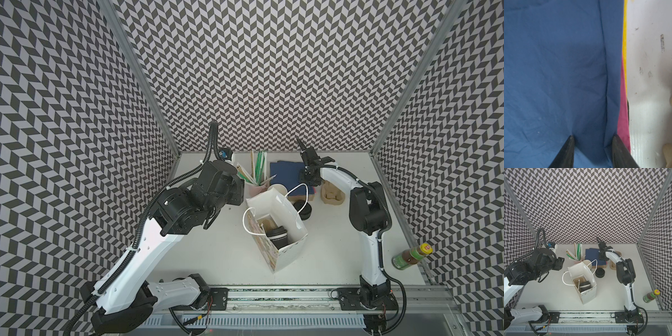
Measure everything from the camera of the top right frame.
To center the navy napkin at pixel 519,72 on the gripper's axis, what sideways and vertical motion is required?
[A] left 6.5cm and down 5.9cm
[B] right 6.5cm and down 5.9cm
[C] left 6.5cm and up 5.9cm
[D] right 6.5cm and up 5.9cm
[C] left 6.5cm and up 5.9cm
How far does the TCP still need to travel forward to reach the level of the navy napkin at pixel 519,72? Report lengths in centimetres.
2.0cm
